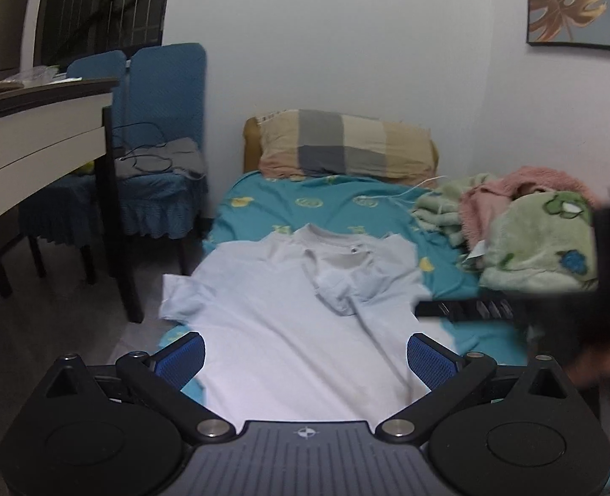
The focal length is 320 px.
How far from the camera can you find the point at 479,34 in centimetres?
110.2

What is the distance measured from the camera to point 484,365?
79 millimetres

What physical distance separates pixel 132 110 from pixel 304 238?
3.561 ft

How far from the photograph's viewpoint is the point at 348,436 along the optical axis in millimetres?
58

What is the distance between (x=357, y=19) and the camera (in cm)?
109.9

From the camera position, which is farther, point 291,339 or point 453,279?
point 453,279

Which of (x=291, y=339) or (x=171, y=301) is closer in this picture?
(x=291, y=339)

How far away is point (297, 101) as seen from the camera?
1266mm

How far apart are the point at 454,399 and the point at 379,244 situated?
0.560 m

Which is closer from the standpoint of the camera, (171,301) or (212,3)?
(171,301)

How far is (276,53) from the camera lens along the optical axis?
1.165m

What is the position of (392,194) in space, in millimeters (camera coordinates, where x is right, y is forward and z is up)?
(294, 1030, 182)

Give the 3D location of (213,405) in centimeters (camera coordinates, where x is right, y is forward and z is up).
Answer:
(-10.0, 30.3, -17.0)

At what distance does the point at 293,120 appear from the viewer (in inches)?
45.13

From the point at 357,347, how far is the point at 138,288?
980mm

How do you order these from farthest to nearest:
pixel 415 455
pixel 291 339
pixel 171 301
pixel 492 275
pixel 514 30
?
pixel 514 30 > pixel 492 275 > pixel 171 301 > pixel 291 339 > pixel 415 455

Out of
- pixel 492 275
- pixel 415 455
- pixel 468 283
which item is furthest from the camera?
pixel 468 283

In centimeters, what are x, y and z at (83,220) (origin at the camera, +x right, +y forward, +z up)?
(-79.5, 92.8, 10.6)

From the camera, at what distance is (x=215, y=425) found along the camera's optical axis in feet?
0.198

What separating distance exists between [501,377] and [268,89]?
138.4 cm

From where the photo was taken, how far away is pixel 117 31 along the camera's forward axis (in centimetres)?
108.7

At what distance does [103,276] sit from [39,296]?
0.317 meters

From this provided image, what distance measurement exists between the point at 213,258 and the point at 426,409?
0.546m
